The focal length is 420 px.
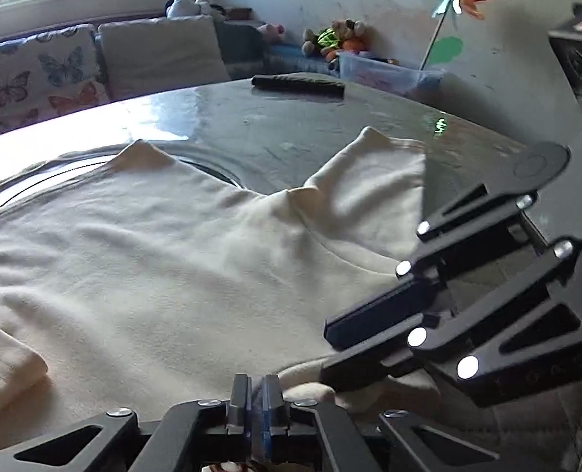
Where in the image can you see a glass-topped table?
[197, 118]

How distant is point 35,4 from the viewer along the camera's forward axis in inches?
73.54

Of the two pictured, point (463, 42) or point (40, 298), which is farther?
point (463, 42)

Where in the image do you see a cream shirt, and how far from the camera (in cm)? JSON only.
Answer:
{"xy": [153, 284], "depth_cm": 22.9}

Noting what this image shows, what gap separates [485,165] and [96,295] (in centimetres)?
45.5

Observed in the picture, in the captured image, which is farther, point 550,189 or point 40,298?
point 40,298

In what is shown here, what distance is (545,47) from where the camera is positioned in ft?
4.197

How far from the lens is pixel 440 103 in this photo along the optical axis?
166.4 centimetres

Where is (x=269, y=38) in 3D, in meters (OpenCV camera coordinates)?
(-0.105, -1.170, 2.239)

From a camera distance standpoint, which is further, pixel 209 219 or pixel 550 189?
pixel 209 219

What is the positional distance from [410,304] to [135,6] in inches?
113.43

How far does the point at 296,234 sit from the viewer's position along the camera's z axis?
268 mm

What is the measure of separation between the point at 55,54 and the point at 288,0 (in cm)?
139.6

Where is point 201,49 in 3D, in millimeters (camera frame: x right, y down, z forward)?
(-430, -955, 1909)

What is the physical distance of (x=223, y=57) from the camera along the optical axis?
2068 millimetres

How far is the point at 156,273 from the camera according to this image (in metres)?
0.238

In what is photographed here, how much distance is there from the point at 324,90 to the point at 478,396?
0.658 meters

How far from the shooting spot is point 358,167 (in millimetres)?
402

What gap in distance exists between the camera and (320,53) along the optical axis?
201.4 centimetres
